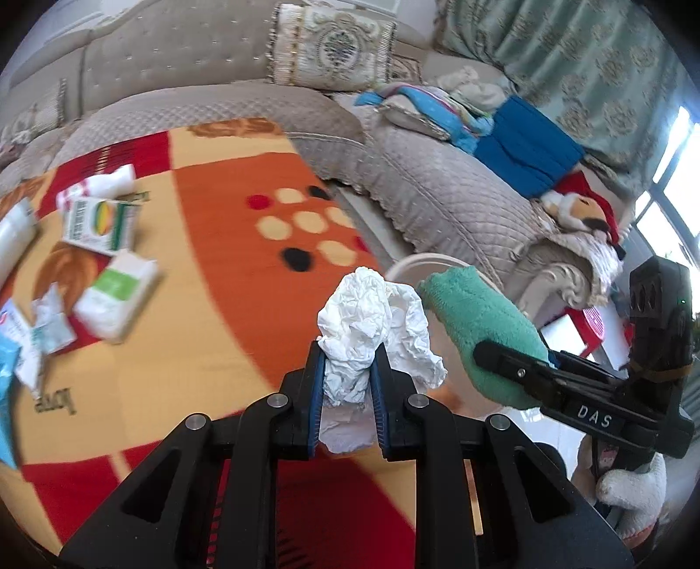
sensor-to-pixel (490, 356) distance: 15 cm
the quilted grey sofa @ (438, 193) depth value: 80 cm
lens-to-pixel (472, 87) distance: 88 cm
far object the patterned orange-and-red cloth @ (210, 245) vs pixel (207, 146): pixel (207, 146)
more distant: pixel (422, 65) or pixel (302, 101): pixel (422, 65)
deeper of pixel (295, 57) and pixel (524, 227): pixel (295, 57)
